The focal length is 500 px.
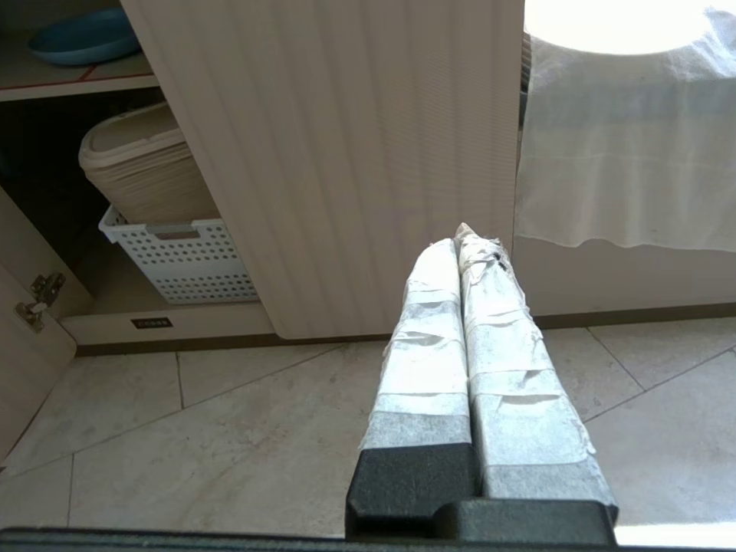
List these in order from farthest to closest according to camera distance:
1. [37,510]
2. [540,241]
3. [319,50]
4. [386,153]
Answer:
[37,510]
[540,241]
[386,153]
[319,50]

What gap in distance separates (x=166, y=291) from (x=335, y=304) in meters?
0.34

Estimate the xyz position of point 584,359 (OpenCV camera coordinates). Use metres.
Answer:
(0.363, 0.140, 0.793)

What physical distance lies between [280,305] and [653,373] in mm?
618

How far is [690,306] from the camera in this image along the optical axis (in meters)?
0.79

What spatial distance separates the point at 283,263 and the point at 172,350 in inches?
14.53

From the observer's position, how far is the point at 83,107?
106.3cm

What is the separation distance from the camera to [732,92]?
53.1 centimetres

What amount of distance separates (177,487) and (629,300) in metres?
0.79

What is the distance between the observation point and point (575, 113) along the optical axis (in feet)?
1.84

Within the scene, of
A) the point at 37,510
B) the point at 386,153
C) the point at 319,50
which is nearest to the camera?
the point at 319,50

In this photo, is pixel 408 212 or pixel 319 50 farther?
pixel 408 212

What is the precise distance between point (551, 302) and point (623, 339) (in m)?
0.15

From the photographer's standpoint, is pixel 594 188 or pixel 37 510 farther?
pixel 37 510

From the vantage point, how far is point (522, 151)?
1.958 ft

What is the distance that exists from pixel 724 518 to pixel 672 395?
183mm

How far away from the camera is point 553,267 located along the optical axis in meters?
0.74

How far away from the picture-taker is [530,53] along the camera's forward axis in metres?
0.58

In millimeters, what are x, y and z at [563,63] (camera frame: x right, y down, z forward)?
(226, -247, 549)

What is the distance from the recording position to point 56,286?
0.92m

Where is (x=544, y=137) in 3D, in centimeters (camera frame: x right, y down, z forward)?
(21.6, -16.9, 58.3)

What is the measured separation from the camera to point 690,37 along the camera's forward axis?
55.0cm

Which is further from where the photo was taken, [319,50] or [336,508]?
[336,508]
